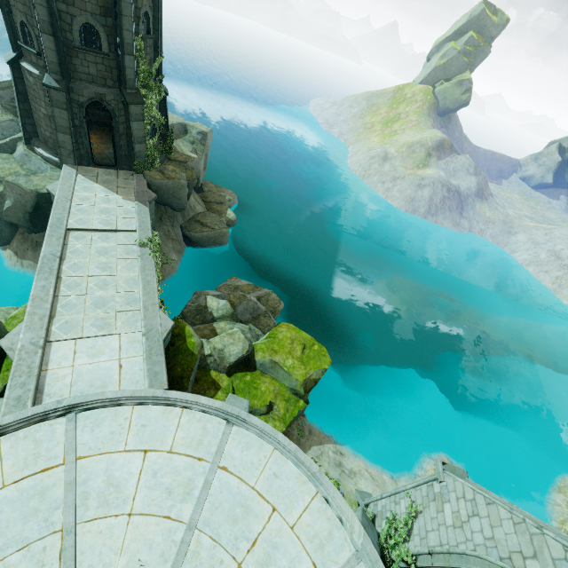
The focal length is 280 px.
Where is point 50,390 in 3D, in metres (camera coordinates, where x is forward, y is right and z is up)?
(8.51, -7.01, -3.20)

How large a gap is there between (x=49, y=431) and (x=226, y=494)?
5.17m

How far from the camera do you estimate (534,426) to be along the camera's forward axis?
20719mm

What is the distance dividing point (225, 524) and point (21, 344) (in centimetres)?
819

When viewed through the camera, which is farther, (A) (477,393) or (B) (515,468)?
(A) (477,393)

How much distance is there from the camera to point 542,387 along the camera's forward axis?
82.1 feet

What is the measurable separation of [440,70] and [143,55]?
60913 mm

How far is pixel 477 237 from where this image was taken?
137ft

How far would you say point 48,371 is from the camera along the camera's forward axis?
885 cm

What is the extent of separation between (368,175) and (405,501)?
141 feet

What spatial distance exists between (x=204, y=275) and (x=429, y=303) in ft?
86.9

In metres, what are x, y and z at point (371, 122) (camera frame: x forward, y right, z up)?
(55.97, 17.23, 31.92)

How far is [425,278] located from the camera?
36.6 meters

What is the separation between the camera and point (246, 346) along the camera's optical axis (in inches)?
547

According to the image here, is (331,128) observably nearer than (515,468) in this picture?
No

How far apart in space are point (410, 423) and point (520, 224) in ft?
137

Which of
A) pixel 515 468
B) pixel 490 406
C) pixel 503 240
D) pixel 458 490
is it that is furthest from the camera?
pixel 503 240

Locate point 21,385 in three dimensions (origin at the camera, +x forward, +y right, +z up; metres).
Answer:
(8.20, -7.57, -2.93)

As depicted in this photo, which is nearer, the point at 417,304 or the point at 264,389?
the point at 264,389

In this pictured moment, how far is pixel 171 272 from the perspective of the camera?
64.1 ft

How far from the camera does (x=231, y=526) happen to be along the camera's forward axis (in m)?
7.51

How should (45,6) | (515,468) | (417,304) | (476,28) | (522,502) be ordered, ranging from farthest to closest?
(476,28)
(417,304)
(515,468)
(522,502)
(45,6)

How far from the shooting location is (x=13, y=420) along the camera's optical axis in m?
7.57
